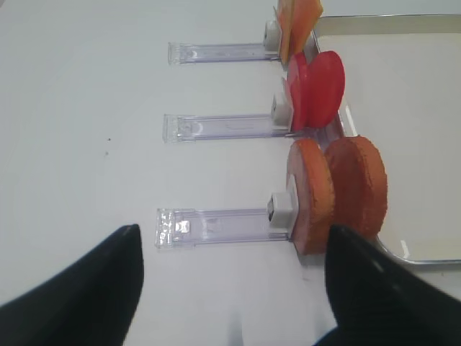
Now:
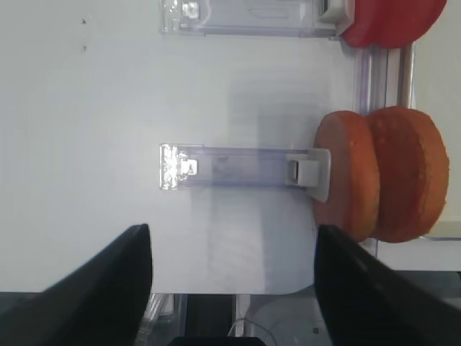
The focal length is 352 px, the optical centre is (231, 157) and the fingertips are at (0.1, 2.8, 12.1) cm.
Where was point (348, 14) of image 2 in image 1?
[290, 105]
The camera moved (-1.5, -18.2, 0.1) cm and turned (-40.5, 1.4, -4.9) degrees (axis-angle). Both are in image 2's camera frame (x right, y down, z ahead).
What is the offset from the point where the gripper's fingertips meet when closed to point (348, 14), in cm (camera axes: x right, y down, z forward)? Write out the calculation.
Match in image 1: (290, 105)
Lens distortion: small
With the camera's turn undone = (290, 105) rotated by (40.5, -1.4, 4.9) degrees = (328, -235)
Parallax in y = -235 - 14 = -249 px
Pixels from centre = -235 - 157 = -392 px
Depth = (focal length * move down - pixels from centre * move ahead) / parallax = (352 * (-18.2) - (-392) * 0.1) / (-249) = (-6406.4 - (-39.2)) / (-249) = -6367.2 / (-249) = 25.6 cm
Right of the camera ~ 8.5 cm
Down from the camera ~ -10.2 cm
From the fingertips = (right, down, depth) - fingertips = (8.5, -10.2, 25.6) - (0.1, 2.8, 12.1) = (8.4, -13.0, 13.5) cm
Between the fingers? no
